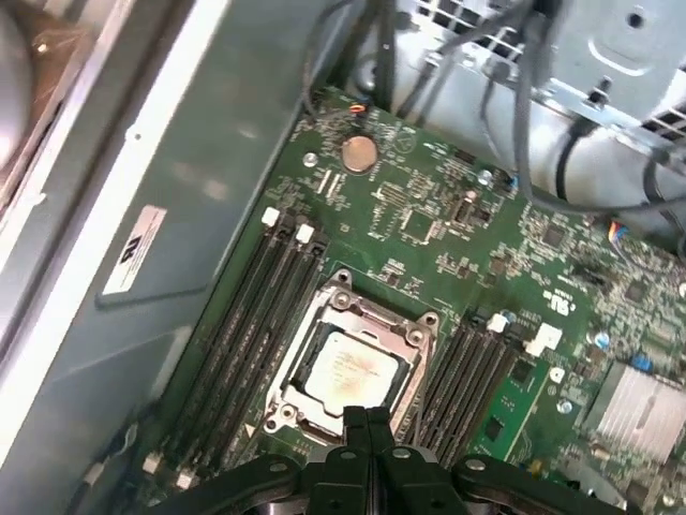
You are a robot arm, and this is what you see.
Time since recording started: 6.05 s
So is the grey case wall seen at (162, 235) further from the camera than 10 cm, would you say? Write 1 for yes and 0 for no. 1
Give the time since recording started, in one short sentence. It has been 6.05 s since recording started.
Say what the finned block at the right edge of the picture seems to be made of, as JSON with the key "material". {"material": "metal"}
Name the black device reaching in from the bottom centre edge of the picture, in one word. Gripper
Find the depth of pixel (274, 200). [cm] Leave out the unit. 24.3
What is the direct line distance between the spot seen at (381, 311) and the grey case wall seen at (162, 235), in cm? Leave out the unit. 12.9
So how far away from us is the spot seen at (381, 311) in this picture, in cm? Leave out the unit. 23.8
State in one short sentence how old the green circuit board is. I can't tell the circuit board's age from the photo.
